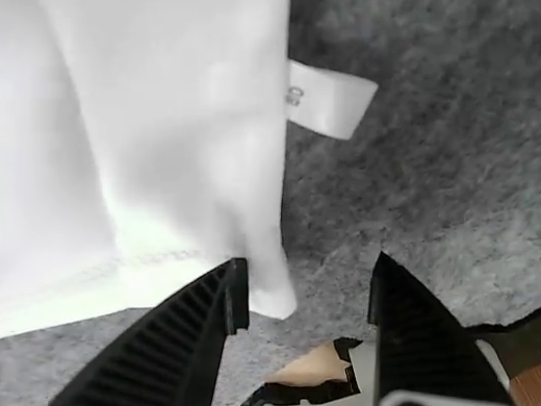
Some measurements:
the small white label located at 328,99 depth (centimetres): 10.5
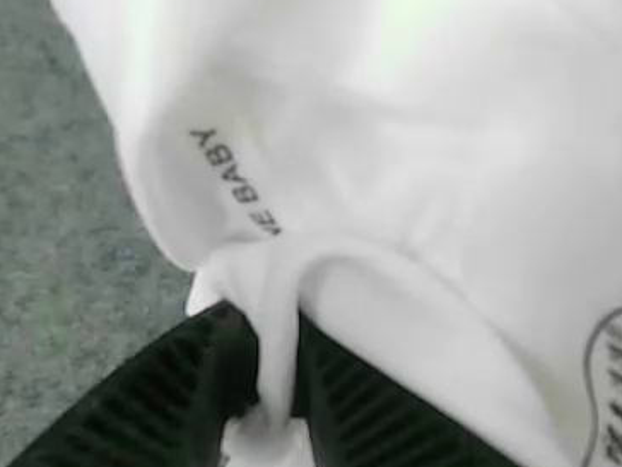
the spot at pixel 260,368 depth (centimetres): 11.9
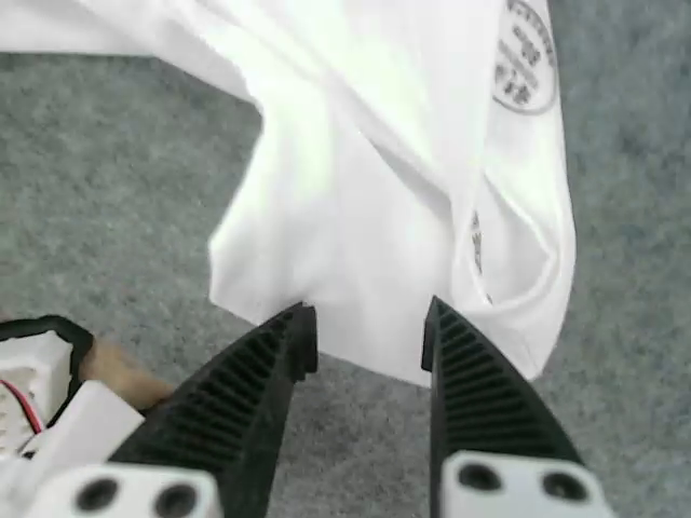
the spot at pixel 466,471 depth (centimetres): 7.6
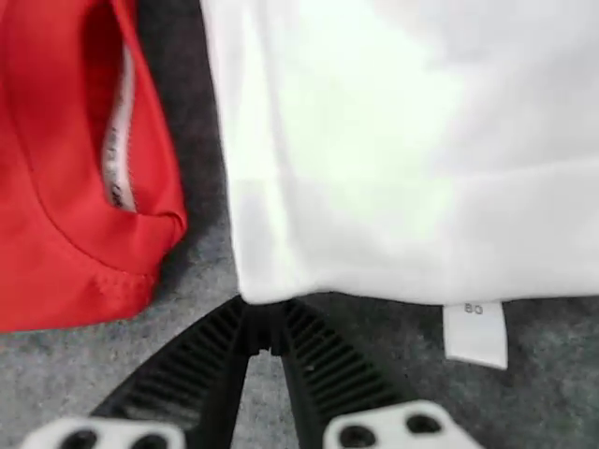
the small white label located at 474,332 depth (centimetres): 12.2
